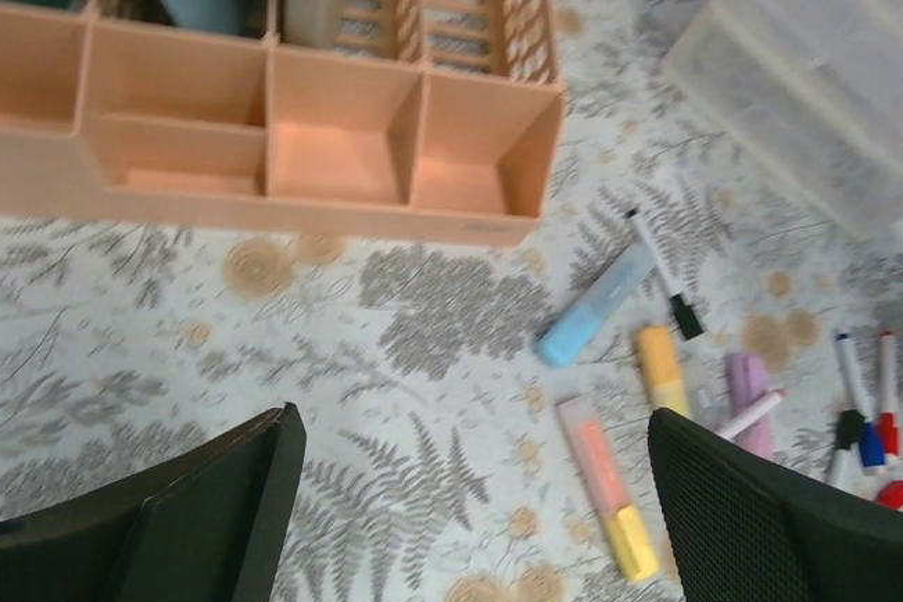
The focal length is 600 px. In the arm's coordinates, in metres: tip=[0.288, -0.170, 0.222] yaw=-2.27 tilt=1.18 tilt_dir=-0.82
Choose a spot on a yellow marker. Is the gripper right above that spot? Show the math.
Yellow marker: at (656, 343)
Spot straight below the gripper: (369, 473)
Gap right in the picture ≈ 0.186 m
Gap up in the picture ≈ 0.090 m
Picture right, in the arm's axes = (cos(yaw), sin(yaw)) = (cos(-2.27), sin(-2.27)) = (-0.644, -0.765)
Picture up, in the arm's axes = (-sin(yaw), cos(yaw)) = (0.765, -0.644)
Move = gap right × picture right + gap up × picture up = 0.186 × (-0.644, -0.765) + 0.090 × (0.765, -0.644) = (-0.051, -0.200) m
Target = tip + move = (0.288, -0.170) + (-0.051, -0.200) = (0.237, -0.370) m
Distance to move = √((-0.051)² + (-0.200)²) = 0.206 m
Lined up (within 0.02 m)? 0.206 ≥ 0.02, so no
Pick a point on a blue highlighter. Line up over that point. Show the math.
Blue highlighter: at (579, 325)
Spot straight below the gripper: (369, 473)
Gap right in the picture ≈ 0.128 m
Gap up in the picture ≈ 0.097 m
Picture right, in the arm's axes = (cos(yaw), sin(yaw)) = (cos(-2.27), sin(-2.27)) = (-0.644, -0.765)
Picture up, in the arm's axes = (-sin(yaw), cos(yaw)) = (0.765, -0.644)
Move = gap right × picture right + gap up × picture up = 0.128 × (-0.644, -0.765) + 0.097 × (0.765, -0.644) = (-0.008, -0.160) m
Target = tip + move = (0.288, -0.170) + (-0.008, -0.160) = (0.280, -0.330) m
Distance to move = √((-0.008)² + (-0.160)²) = 0.160 m
Lined up already (within 0.02 m)? 0.160 ≥ 0.02, so no
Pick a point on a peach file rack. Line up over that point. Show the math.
Peach file rack: at (79, 117)
Spot straight below the gripper: (369, 473)
Gap right in the picture ≈ -0.147 m
Gap up in the picture ≈ 0.144 m
Picture right, in the arm's axes = (cos(yaw), sin(yaw)) = (cos(-2.27), sin(-2.27)) = (-0.644, -0.765)
Picture up, in the arm's axes = (-sin(yaw), cos(yaw)) = (0.765, -0.644)
Move = gap right × picture right + gap up × picture up = -0.147 × (-0.644, -0.765) + 0.144 × (0.765, -0.644) = (0.205, 0.020) m
Target = tip + move = (0.288, -0.170) + (0.205, 0.020) = (0.493, -0.150) m
Distance to move = √(0.205² + 0.020²) = 0.206 m
Lined up already (within 0.02 m)? 0.206 ≥ 0.02, so no
